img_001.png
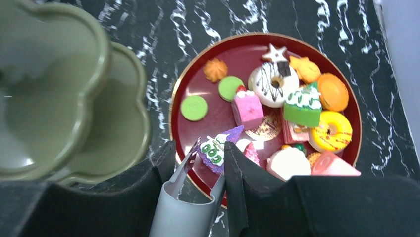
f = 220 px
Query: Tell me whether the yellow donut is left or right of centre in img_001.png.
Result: Right.
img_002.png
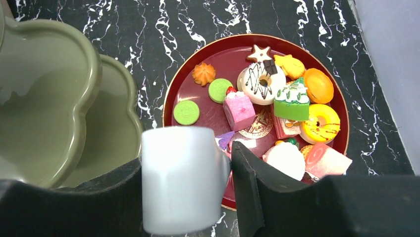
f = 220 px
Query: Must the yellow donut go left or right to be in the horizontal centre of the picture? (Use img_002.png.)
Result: Left.
